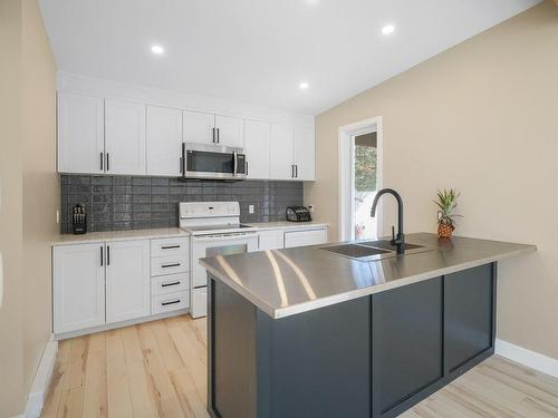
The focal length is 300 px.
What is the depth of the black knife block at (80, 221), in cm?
287.3
